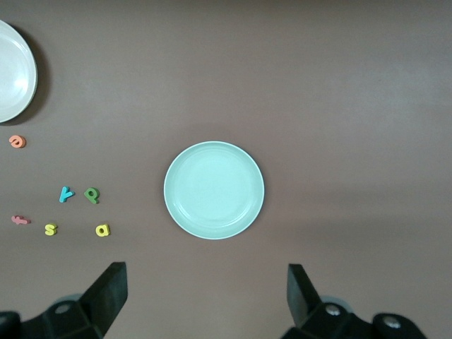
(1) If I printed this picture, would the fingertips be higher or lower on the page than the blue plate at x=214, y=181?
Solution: lower
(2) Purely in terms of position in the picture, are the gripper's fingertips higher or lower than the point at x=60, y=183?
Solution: lower
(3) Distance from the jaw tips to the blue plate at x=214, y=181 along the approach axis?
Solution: about 397 millimeters
